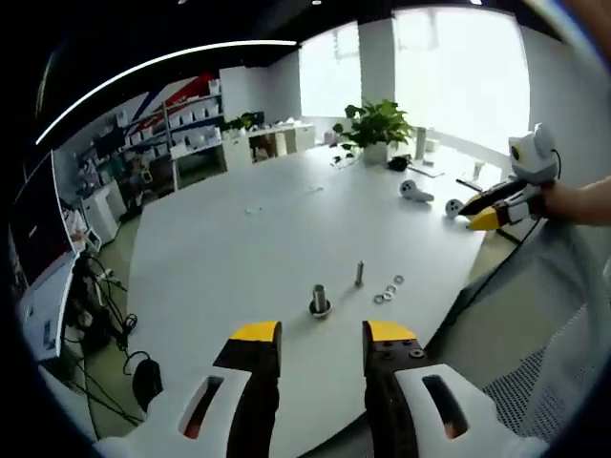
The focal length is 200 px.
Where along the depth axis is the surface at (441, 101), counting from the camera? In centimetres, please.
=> 171.7 cm.
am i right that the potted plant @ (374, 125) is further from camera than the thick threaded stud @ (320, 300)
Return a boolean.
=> True
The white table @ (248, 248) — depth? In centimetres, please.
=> 47.8 cm.
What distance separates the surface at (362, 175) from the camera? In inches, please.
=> 34.7 in.
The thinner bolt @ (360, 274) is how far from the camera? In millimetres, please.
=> 353 mm.
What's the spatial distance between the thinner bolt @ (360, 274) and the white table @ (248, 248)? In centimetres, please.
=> 28.0 cm.
